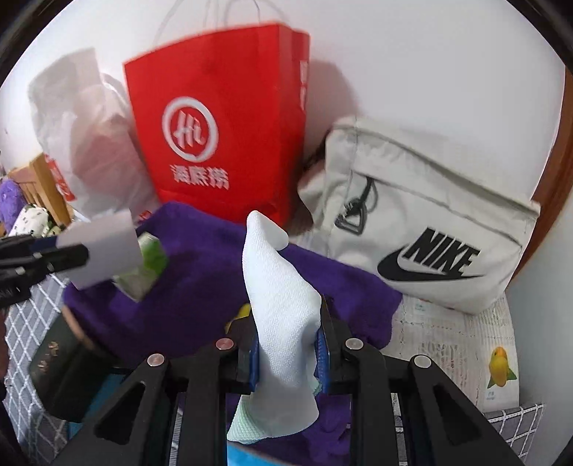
* **sensor-to-white sock at (x=280, y=309) distance:** 8.6 cm
* **distance camera to the beige Nike bag at (x=431, y=231):** 20.3 cm
* **the point at (x=452, y=272) distance from lens:** 20.5 cm
* **the point at (x=461, y=336) camera range:** 20.8 cm
* **the point at (x=174, y=154) z distance from camera:** 26.6 cm
* **3D distance between the white sock at (x=280, y=309) and the beige Nike bag at (x=431, y=231):** 19.6 cm
* **depth of the towel at (x=211, y=287):** 25.8 cm
